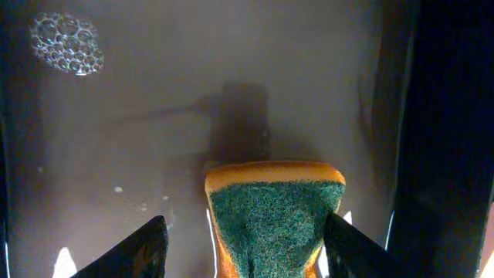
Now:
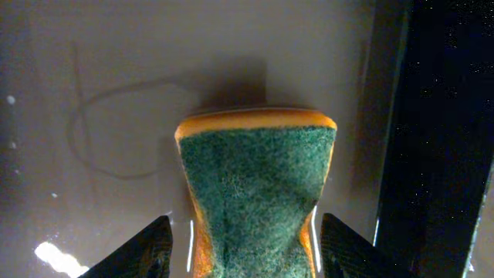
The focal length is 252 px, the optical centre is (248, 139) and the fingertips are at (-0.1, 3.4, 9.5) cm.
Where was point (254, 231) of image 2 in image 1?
[273, 275]
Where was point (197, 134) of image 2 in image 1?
[225, 188]
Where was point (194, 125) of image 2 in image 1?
[221, 178]
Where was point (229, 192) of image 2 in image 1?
[252, 237]
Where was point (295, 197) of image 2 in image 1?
[309, 244]
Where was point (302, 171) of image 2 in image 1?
[316, 222]
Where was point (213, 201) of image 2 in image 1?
[240, 245]
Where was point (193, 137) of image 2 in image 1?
[222, 191]
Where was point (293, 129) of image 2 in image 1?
[309, 185]
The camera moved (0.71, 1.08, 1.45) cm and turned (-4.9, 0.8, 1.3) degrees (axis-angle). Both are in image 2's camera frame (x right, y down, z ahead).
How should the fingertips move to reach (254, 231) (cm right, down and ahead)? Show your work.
Same point in image 1: (273, 275)
Lens distortion: small
Without the rotation = (273, 275) rotated by (4.9, -0.8, -1.3) degrees = (271, 248)
Shift in x = 271 - 254 = 17 px
Pixels from centre = 271 - 248 = 23 px
Depth = (focal length · move right - pixels from centre · move ahead) / shift = (252 · 0.71 - 23 · 1.45) / 17 = (178.92 - 33.35) / 17 = 145.57 / 17 = 8.6 cm
Right of the camera = (x - centre x) · depth / focal length = (254 - 248) · 8.6 / 252 = 0.2 cm
Down from the camera = (y - centre y) · depth / focal length = (231 - 139) · 8.6 / 252 = 3.1 cm
From the fingertips = (right, down, depth) - fingertips = (0.2, 3.1, 8.6) - (-0.1, 3.4, 9.5) = (0.3, -0.3, -0.9) cm
If I closed now, would that point be between the fingertips? yes
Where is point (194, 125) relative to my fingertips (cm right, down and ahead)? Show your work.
Same point in image 1: (221, 178)
Lens distortion: small
Without the rotation = (221, 178) rotated by (4.9, -0.8, -1.3) degrees = (218, 157)
Shift in y = 157 - 125 = 32 px
Pixels from centre = 157 - 139 = 18 px
Depth = (focal length · move down - pixels from centre · move ahead) / shift = (252 · 1.08 - 18 · 1.45) / 32 = (272.16 - 26.1) / 32 = 246.06 / 32 = 7.7 cm
Right of the camera = (x - centre x) · depth / focal length = (194 - 248) · 7.7 / 252 = -1.7 cm
Down from the camera = (y - centre y) · depth / focal length = (125 - 139) · 7.7 / 252 = -0.4 cm
From the fingertips = (right, down, depth) - fingertips = (-1.7, -0.4, 7.7) - (-0.1, 3.4, 9.5) = (-1.6, -3.8, -1.8) cm
If I closed now, would that point be between the fingertips? no
